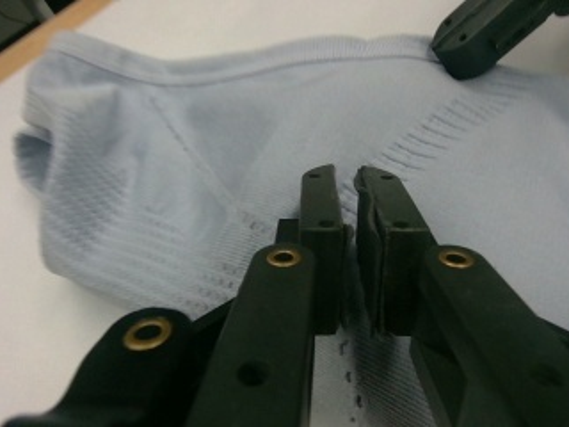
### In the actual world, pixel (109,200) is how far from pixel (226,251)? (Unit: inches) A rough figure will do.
Somewhere around 3 inches.

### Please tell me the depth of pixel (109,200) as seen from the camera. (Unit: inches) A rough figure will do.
Looks like 6 inches.

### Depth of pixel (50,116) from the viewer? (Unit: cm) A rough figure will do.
I'd say 17 centimetres.

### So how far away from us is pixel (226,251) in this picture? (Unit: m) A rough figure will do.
Somewhere near 0.10 metres.

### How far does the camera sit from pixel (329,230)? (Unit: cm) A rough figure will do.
Approximately 8 centimetres.

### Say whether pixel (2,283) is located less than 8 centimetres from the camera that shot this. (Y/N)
N

